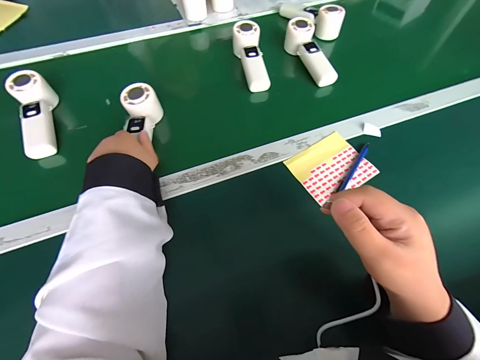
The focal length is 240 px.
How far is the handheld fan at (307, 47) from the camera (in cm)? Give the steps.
Edges: (290, 19), (322, 87)
Real size ≈ 15.7 cm
Apparent size = √((322 - 290)² + (87 - 19)²) = 75 px
Depth = focal length × real size / apparent size = 240 × 15.7 / 75 = 50.2 cm
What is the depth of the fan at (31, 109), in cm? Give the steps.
Edges: (24, 69), (50, 156)
Real size ≈ 15.6 cm
Apparent size = √((50 - 24)² + (156 - 69)²) = 91 px
Depth = focal length × real size / apparent size = 240 × 15.6 / 91 = 41.1 cm
